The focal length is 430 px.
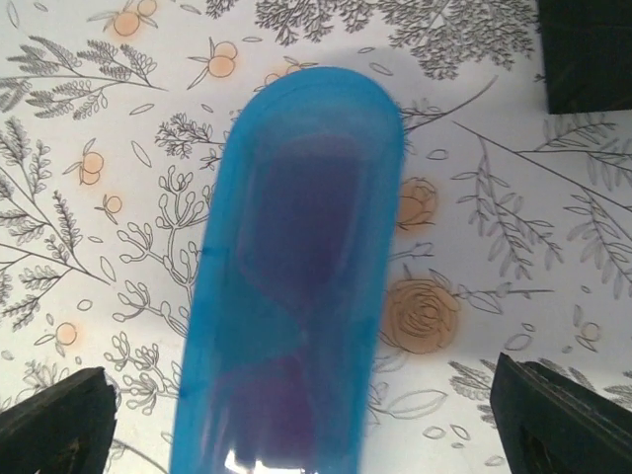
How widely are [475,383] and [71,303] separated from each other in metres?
0.156

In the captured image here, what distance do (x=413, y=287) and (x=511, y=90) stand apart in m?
0.079

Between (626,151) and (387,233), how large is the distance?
0.281 feet

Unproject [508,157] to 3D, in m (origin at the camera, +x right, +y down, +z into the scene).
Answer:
(0.068, -0.028, 0.152)

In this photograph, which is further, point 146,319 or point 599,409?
point 146,319

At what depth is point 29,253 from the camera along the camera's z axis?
17.0 cm

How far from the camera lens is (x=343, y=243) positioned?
0.153m

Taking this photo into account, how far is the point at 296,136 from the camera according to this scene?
0.516 feet

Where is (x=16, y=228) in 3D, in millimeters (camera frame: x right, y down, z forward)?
(-126, -4, 172)

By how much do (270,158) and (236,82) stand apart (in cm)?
3.6

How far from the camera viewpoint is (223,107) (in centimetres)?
16.6

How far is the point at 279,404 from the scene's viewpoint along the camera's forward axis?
14.9 centimetres

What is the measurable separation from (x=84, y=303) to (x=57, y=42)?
0.369ft

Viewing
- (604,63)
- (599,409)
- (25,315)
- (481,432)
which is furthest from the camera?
(25,315)

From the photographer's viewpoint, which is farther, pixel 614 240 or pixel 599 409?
pixel 614 240

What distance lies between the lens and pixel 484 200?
151 millimetres

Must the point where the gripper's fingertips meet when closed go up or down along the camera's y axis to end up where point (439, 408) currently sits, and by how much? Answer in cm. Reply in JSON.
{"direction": "down", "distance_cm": 2.4}

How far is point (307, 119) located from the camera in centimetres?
15.7

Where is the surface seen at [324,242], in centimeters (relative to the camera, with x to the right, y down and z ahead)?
(0.3, 0.2, 15.3)

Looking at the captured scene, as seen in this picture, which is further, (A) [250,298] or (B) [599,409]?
(A) [250,298]

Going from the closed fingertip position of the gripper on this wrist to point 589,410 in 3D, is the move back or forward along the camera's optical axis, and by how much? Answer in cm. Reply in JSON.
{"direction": "back", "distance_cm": 2.5}

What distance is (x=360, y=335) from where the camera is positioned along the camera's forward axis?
15.0cm

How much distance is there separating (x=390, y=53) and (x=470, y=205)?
64mm

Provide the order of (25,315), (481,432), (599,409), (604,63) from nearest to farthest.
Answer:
(599,409) → (604,63) → (481,432) → (25,315)

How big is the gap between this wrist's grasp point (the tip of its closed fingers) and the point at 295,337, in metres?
0.057

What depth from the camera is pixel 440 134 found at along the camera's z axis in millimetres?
155

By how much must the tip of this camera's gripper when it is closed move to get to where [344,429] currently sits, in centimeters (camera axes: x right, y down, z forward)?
(1.1, 3.2, 5.2)
